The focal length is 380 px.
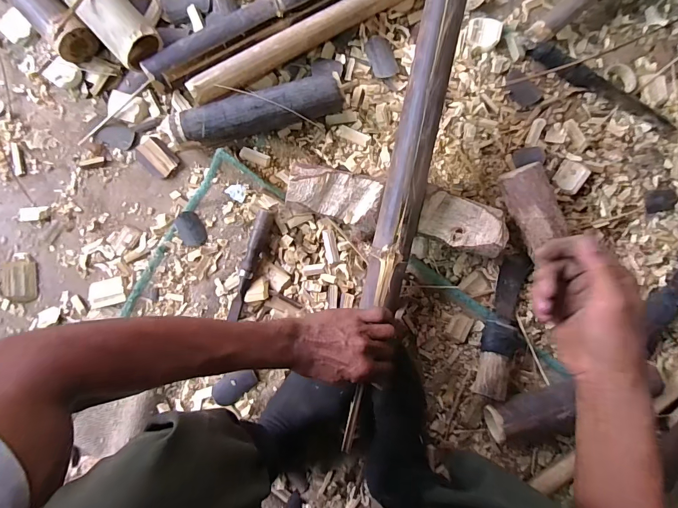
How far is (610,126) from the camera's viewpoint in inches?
24.11

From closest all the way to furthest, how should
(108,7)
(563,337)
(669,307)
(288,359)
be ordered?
(563,337) < (288,359) < (108,7) < (669,307)

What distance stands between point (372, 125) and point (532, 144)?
25.9 cm

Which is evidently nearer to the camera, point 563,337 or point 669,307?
point 563,337

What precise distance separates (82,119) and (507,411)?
788 mm

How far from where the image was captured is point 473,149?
61.1 cm

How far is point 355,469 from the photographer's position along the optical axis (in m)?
0.58

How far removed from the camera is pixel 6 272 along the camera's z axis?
584mm

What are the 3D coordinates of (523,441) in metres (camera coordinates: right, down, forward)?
(0.293, 0.299, 0.601)

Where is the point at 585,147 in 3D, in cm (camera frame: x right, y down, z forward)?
(39.2, -16.8, 60.0)

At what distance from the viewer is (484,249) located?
54.9cm

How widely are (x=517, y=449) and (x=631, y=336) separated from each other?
1.234ft

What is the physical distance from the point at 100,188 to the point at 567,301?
66.6 cm

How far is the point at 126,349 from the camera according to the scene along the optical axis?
319 millimetres

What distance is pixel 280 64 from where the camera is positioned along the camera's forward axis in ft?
1.93

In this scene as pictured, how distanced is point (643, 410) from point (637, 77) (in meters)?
0.56

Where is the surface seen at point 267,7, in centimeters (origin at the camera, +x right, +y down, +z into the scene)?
(-10.4, -35.9, 55.0)

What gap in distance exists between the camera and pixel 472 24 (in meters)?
0.61

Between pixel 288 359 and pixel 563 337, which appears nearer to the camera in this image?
pixel 563 337

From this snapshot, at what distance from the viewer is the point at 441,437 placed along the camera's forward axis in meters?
0.59

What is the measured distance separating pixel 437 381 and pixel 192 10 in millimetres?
703

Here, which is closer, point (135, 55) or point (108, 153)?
point (135, 55)

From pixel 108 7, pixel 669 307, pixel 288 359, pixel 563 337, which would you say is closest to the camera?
pixel 563 337
